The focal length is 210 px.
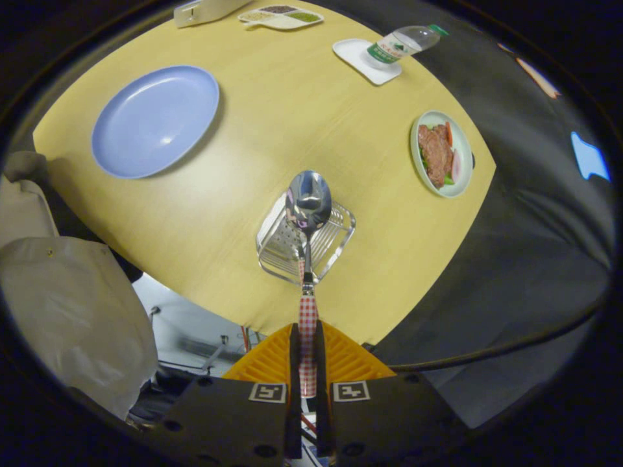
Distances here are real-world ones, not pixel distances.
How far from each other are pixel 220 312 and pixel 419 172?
1.463 feet

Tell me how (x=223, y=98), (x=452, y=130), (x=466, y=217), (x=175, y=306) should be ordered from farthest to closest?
(x=175, y=306), (x=466, y=217), (x=452, y=130), (x=223, y=98)

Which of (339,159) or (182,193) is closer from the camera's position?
(182,193)

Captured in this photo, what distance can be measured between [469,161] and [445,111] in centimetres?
14.3

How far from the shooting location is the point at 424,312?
78.5 centimetres

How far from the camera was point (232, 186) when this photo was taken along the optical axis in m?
0.273

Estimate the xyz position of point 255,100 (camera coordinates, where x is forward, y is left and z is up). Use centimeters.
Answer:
(24.3, 8.0, 22.4)

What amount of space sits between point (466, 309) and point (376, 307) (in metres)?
0.560

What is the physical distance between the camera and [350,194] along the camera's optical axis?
32.1cm

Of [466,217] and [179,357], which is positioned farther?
[179,357]

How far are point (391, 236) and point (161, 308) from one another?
1199mm

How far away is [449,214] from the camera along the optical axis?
39.4 cm

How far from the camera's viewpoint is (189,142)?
0.737 feet

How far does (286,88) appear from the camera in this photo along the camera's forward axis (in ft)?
0.813

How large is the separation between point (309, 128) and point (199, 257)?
272 mm

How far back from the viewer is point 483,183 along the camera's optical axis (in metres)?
0.412

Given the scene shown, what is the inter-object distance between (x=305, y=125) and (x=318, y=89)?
83 mm

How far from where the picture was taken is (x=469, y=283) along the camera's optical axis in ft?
2.159

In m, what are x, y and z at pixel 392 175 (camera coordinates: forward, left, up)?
(0.331, -0.138, 0.114)

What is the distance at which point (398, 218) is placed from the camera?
35.5 centimetres

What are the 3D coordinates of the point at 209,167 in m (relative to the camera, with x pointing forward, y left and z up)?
(0.256, 0.140, 0.107)

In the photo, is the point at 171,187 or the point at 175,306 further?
the point at 175,306

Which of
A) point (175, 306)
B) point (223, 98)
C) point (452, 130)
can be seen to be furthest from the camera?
point (175, 306)
